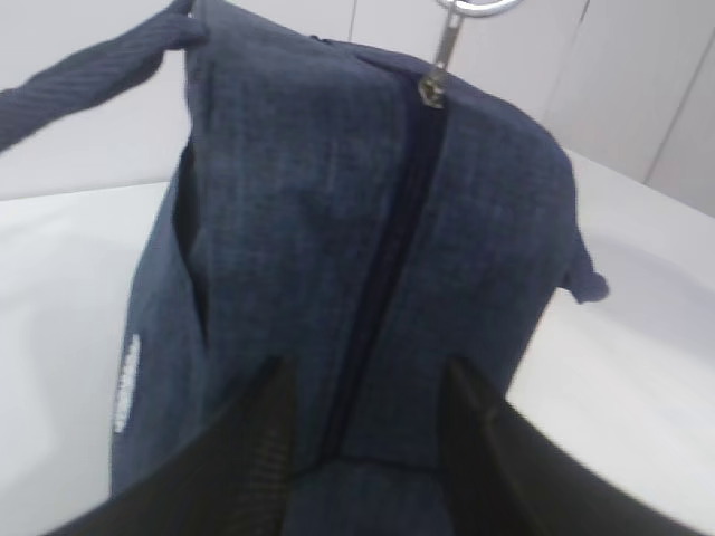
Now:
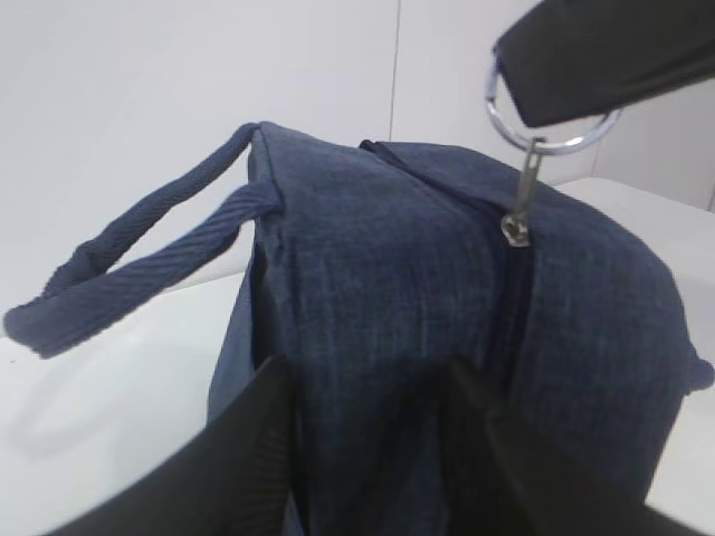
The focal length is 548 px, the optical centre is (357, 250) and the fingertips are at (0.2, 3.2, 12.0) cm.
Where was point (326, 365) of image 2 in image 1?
[233, 178]
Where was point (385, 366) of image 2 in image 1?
[291, 192]
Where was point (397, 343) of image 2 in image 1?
[304, 171]
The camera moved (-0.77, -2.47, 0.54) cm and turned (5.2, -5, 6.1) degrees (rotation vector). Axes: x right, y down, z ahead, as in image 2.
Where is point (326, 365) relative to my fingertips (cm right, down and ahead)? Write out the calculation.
In image 1: (233, 178)
Lens distortion: small
Without the rotation = (233, 178) rotated by (-5.2, 5, -6.1) degrees = (279, 240)
Shift in y = 240 − 365 = -125 px
Pixels from centre = 240 − 250 = -10 px
Depth = (focal length × move down − pixels from centre × move ahead) / shift = (548 × (-2.47) − (-10) × 0.54) / (-125) = (-1353.56 − (-5.4)) / (-125) = -1348.16 / (-125) = 10.8 cm
Right of the camera = (x − centre x) × depth / focal length = (326 − 357) × 10.8 / 548 = -0.6 cm
Down from the camera = (y − centre y) × depth / focal length = (365 − 250) × 10.8 / 548 = 2.3 cm
From the fingertips = (right, down, depth) − fingertips = (-0.6, 2.3, 10.8) − (0.2, 3.2, 12.0) = (-0.8, -0.9, -1.2) cm
Is that point where the fingertips would close? maybe
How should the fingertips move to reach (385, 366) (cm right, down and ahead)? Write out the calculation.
In image 1: (291, 192)
Lens distortion: small
Without the rotation = (291, 192) rotated by (-5.2, 5, -6.1) degrees = (336, 247)
Shift in y = 247 − 366 = -119 px
Pixels from centre = 247 − 250 = -3 px
Depth = (focal length × move down − pixels from centre × move ahead) / shift = (548 × (-2.47) − (-3) × 0.54) / (-119) = (-1353.56 − (-1.62)) / (-119) = -1351.94 / (-119) = 11.4 cm
Right of the camera = (x − centre x) × depth / focal length = (385 − 357) × 11.4 / 548 = 0.6 cm
Down from the camera = (y − centre y) × depth / focal length = (366 − 250) × 11.4 / 548 = 2.4 cm
From the fingertips = (right, down, depth) − fingertips = (0.6, 2.4, 11.4) − (0.2, 3.2, 12.0) = (0.4, -0.8, -0.6) cm
Is that point where the fingertips would close? yes
